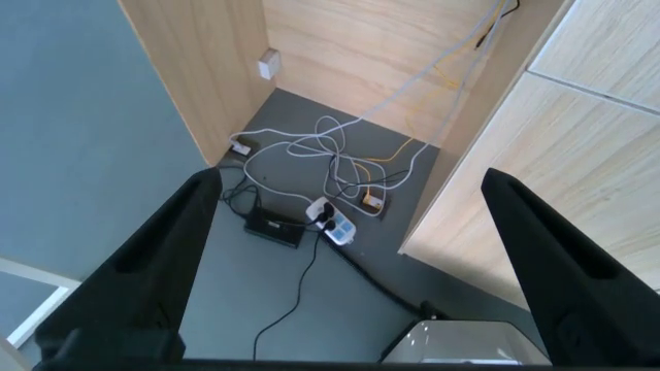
The range from the camera to pixel (230, 218) is 110.2 cm.
A straight line from pixel (397, 218) to pixel (406, 300) would be 25.4 cm long.
Looking through the camera, pixel (406, 300) is about 101.2 cm away.
The picture puts pixel (430, 295) at a depth of 102.0 cm.
Along the camera's viewing axis, pixel (84, 187) is 112.8 cm out.
Pixel (600, 144) and pixel (462, 93) differ in depth, and the closer of them is pixel (600, 144).
